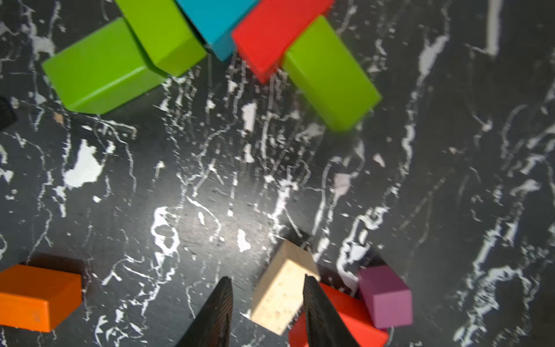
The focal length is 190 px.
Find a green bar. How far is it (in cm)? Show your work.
Pixel: (155, 18)
Edge pixels: (140, 42), (183, 16)
Size in the image = sqrt((183 - 140)**2 + (42 - 16)**2) = 50 px
Physical size ~ 3.0 cm
Depth = focal length * physical size / size in the image = 190 * 3.0 / 50 = 11.4 cm
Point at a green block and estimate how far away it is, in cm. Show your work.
Pixel: (321, 65)
Edge pixels: (299, 36), (359, 119)
Size in the image = sqrt((359 - 299)**2 + (119 - 36)**2) = 102 px
Physical size ~ 6.0 cm
Depth = focal length * physical size / size in the image = 190 * 6.0 / 102 = 11.2 cm
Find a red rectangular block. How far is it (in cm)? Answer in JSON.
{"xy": [268, 30], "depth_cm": 11.8}
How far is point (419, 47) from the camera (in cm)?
14.6
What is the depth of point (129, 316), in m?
0.189
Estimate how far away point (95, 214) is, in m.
0.170
